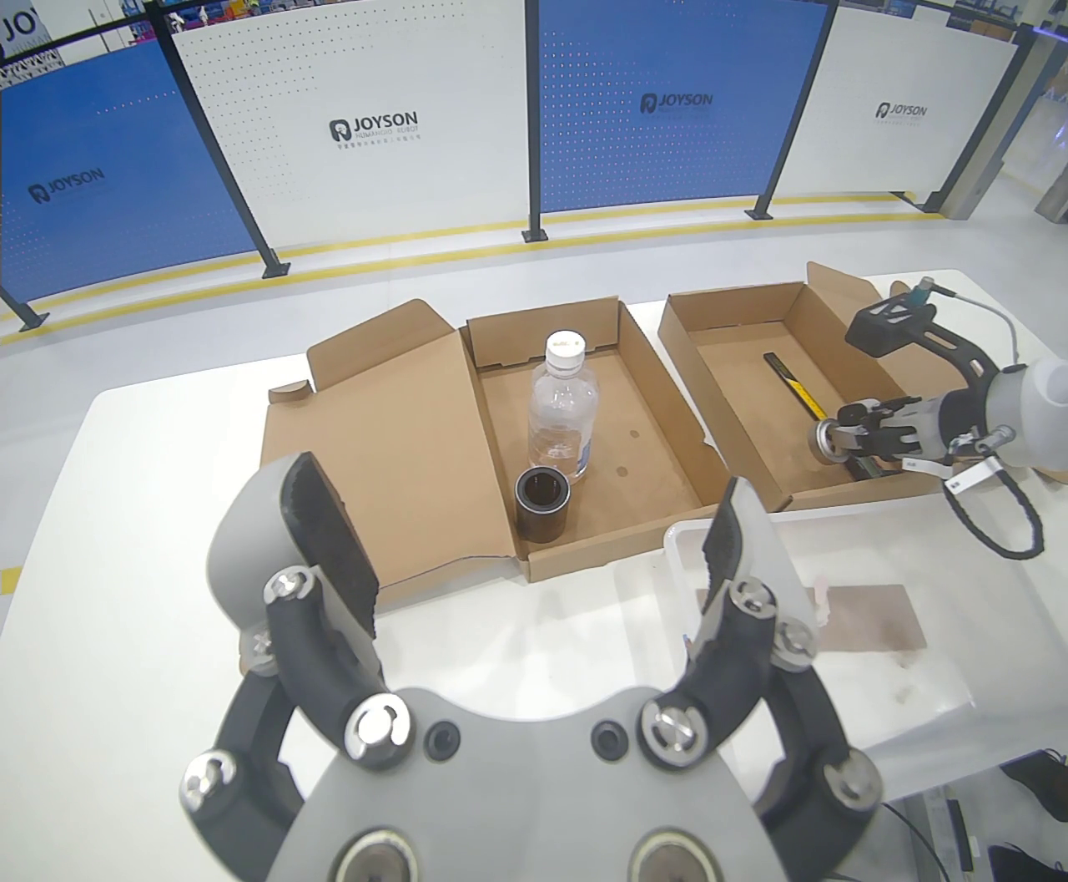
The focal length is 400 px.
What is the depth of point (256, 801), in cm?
6.1
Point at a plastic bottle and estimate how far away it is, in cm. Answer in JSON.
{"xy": [562, 408], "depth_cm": 33.8}
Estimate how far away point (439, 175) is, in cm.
202.8
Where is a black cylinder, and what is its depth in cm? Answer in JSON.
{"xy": [541, 504], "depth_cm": 39.0}
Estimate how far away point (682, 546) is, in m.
0.335
